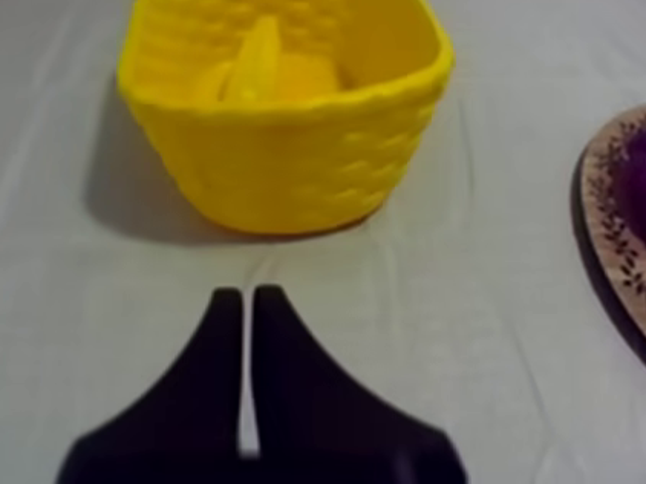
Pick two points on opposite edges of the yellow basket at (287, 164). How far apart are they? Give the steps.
Actual span ≈ 17.5 cm
Opposite edges: (118, 85), (444, 85)
Span in pixels = 444 − 118 = 326 px
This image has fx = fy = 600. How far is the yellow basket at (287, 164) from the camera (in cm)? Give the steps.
Distance = focal length × actual span / span in pixels = 600 × 17.5 / 326 = 32.2 cm
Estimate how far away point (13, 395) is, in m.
0.298
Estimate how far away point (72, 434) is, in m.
0.280
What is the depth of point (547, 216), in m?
0.364
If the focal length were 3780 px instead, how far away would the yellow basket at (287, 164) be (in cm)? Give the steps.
Distance = focal length × actual span / span in pixels = 3780 × 17.5 / 326 = 202.9 cm
